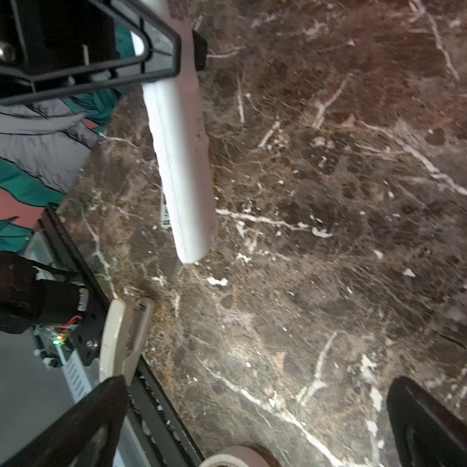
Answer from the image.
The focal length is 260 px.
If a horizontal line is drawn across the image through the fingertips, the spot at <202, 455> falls below it.
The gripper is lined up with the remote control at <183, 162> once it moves 4 cm to the left and 6 cm up.
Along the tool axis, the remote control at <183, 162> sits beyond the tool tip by 9 cm.
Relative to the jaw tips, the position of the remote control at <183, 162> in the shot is higher.
